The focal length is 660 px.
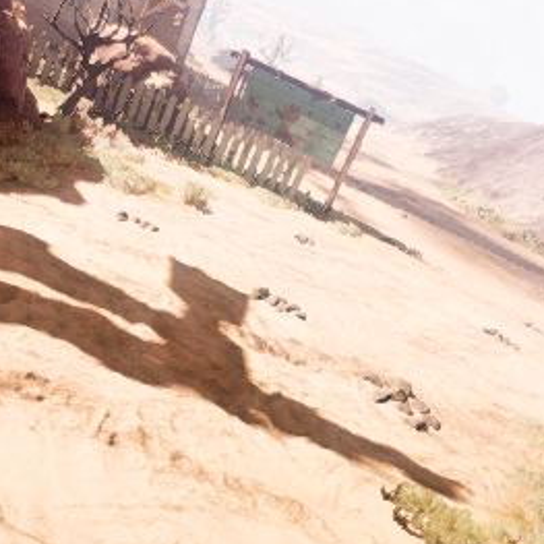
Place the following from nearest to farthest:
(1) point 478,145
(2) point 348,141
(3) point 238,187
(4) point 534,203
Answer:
1. (3) point 238,187
2. (4) point 534,203
3. (2) point 348,141
4. (1) point 478,145

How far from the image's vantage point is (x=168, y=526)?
3.05m

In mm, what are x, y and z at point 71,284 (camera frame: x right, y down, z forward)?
(-1597, 116, 5228)

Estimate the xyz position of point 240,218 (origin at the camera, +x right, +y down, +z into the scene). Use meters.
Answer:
(-0.50, -0.80, 10.47)

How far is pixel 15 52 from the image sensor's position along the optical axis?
334 inches

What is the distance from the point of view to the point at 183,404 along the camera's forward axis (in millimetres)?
4246

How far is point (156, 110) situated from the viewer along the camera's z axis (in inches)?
536

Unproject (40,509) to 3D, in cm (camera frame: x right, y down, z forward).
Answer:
(-102, 105, 282)

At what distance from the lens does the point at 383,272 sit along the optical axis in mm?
11362

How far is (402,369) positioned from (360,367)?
0.74 m

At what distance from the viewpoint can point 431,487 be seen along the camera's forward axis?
15.2 feet

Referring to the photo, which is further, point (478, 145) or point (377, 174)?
point (478, 145)

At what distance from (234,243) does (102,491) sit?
594cm

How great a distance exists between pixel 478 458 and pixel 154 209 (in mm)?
5082

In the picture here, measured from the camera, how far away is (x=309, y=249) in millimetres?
10429

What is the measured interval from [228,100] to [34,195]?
8005mm

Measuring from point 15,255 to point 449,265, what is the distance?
11.9 meters

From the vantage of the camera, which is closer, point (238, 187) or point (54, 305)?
point (54, 305)

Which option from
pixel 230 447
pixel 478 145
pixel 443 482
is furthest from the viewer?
pixel 478 145

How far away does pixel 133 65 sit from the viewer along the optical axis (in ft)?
46.1

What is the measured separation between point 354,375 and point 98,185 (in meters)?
4.45

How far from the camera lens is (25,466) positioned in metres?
3.02
